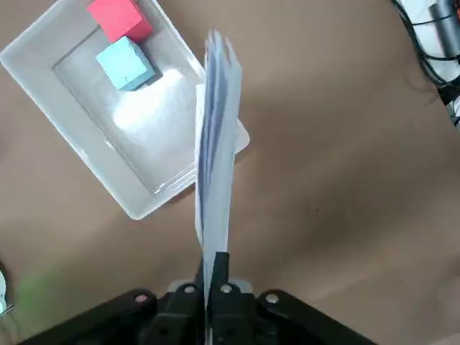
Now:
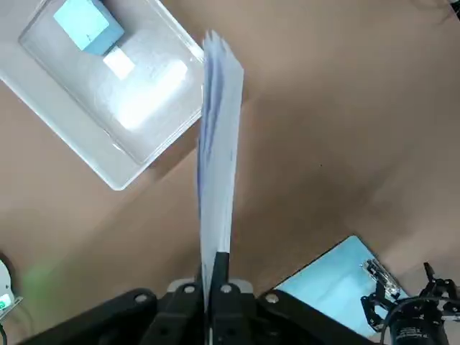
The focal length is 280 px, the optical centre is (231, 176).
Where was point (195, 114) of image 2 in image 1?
hidden
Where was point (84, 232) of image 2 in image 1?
[87, 248]
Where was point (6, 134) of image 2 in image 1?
[24, 149]
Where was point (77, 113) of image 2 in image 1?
[100, 140]
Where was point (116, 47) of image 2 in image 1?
[145, 85]
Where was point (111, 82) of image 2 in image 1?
[136, 115]
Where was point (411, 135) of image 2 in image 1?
[394, 192]
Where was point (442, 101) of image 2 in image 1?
[421, 167]
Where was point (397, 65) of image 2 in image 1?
[389, 134]
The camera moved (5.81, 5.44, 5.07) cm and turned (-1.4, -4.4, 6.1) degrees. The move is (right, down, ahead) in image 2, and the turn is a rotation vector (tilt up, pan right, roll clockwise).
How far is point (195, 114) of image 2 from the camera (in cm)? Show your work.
In image 1: hidden, so can't triangulate
Depth by eye ≈ 49.0 cm
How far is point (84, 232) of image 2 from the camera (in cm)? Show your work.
In image 1: (87, 248)
Lens distortion: small
With the camera's turn undone = (87, 248) rotated by (1.4, 4.4, -6.1) degrees = (122, 252)
Shift in x = 122 - 84 = 38 px
Pixels from centre = 122 - 231 = -109 px
Depth = (focal length × move right - pixels from centre × move ahead) / shift = (280 × 5.81 - (-109) × 5.07) / 38 = (1626.8 - (-552.63)) / 38 = 2179.43 / 38 = 57.4 cm
